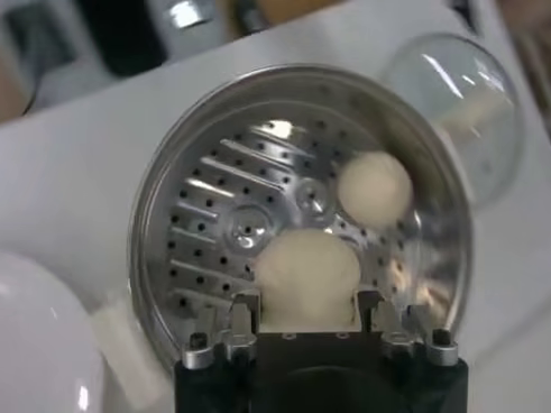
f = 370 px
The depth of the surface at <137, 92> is 47.9 centimeters.
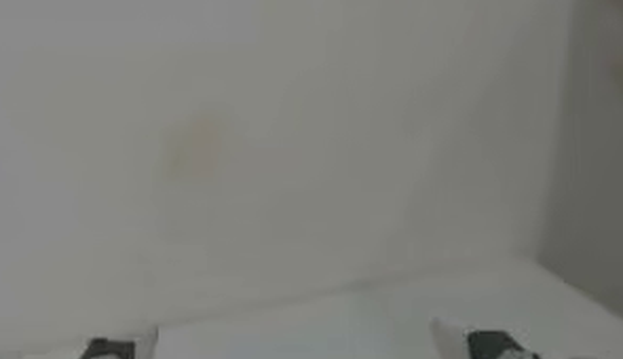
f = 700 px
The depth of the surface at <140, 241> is 54.8 centimeters.
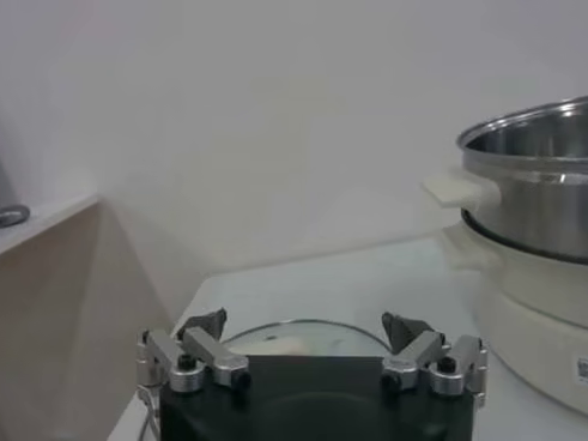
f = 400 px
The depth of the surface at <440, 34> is 63.2 centimeters.
